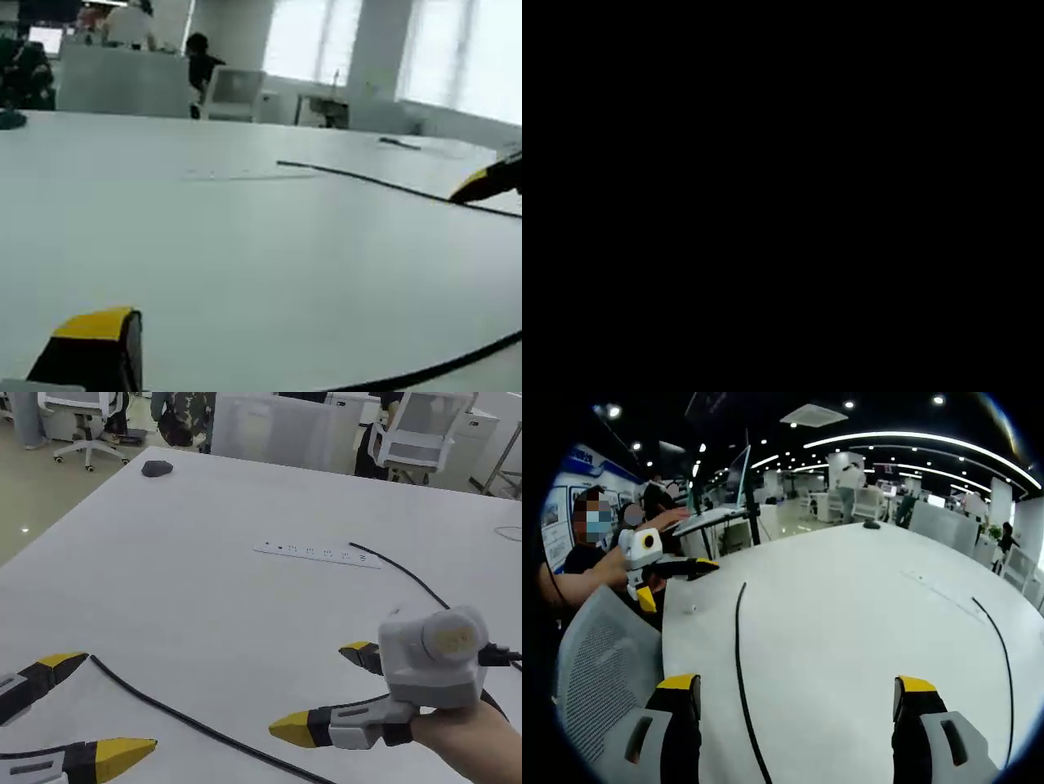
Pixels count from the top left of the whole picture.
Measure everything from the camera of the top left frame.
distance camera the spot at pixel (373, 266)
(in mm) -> 372
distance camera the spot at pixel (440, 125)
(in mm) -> 2678
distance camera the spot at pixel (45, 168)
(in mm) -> 507
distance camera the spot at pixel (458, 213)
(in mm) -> 574
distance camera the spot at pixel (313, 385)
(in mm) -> 208
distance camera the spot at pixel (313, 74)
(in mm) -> 4063
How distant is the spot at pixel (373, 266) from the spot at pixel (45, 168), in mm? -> 499
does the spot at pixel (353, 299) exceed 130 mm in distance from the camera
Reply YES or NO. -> YES
